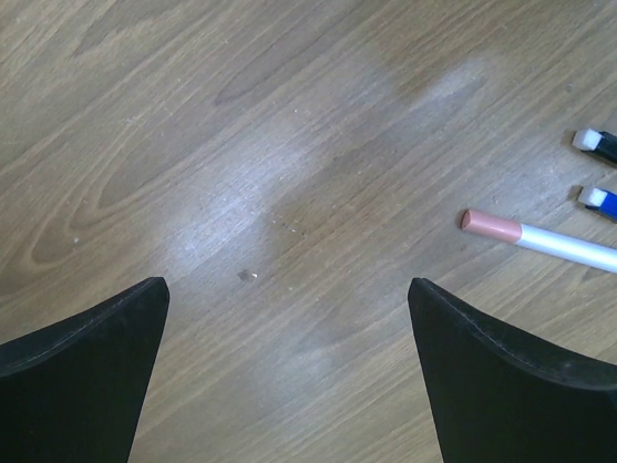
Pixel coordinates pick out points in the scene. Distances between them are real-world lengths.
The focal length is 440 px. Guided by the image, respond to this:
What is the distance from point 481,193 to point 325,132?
0.318ft

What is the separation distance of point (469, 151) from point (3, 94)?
0.277 m

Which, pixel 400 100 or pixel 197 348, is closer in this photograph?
pixel 400 100

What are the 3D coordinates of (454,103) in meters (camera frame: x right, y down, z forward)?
(0.082, -0.072, 0.244)

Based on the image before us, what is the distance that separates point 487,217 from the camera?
245 millimetres

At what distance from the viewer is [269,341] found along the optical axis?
271mm

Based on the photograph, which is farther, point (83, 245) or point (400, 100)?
point (83, 245)

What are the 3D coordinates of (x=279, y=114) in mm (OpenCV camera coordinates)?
(-17, -67, 250)

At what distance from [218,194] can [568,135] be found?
203mm

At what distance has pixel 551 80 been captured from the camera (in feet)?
0.787

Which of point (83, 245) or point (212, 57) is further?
point (83, 245)

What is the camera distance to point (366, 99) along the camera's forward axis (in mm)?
246

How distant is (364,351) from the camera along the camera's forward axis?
0.268 m

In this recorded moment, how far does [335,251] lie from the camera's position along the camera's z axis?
26.0 centimetres

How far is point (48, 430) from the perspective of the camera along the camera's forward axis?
3.21 inches

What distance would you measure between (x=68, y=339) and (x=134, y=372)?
0.113 ft

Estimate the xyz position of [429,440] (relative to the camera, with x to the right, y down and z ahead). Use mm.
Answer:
(77, 133, 275)

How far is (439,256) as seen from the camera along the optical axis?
0.845 ft

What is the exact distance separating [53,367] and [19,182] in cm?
22.9

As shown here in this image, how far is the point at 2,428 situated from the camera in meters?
0.069

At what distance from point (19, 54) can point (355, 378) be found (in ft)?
0.921
